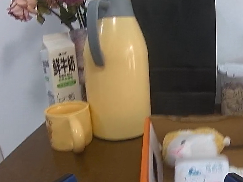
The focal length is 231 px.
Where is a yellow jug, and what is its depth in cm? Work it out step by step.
Location: (117, 78)
Endpoints: (83, 65), (148, 62)
Apparent size = √((148 - 83)² + (65 - 62)²) = 65 px
True size ≈ 13.2 cm
Depth = focal length × true size / apparent size = 231 × 13.2 / 65 = 46.9 cm
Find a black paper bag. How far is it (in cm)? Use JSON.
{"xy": [178, 51], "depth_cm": 55.1}
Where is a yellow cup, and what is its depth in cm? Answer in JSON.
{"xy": [69, 126], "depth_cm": 39.8}
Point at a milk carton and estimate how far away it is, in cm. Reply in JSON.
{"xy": [61, 71], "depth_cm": 51.5}
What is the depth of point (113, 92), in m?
0.442
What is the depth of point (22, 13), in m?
0.414
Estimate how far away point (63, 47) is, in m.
0.506
